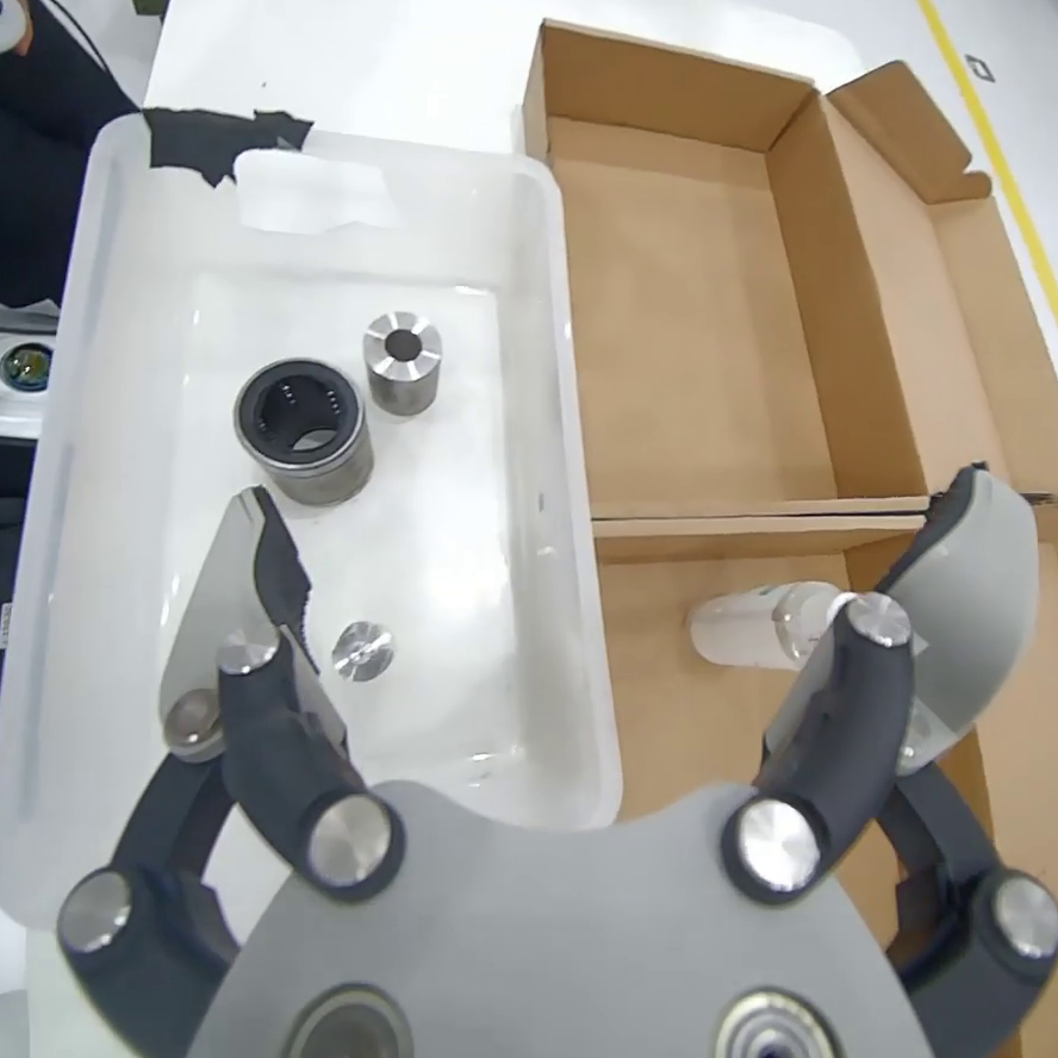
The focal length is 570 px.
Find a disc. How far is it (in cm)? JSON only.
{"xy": [359, 647], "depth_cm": 23.7}
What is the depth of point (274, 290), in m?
0.319
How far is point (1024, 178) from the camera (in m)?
1.691
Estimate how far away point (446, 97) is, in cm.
39.5
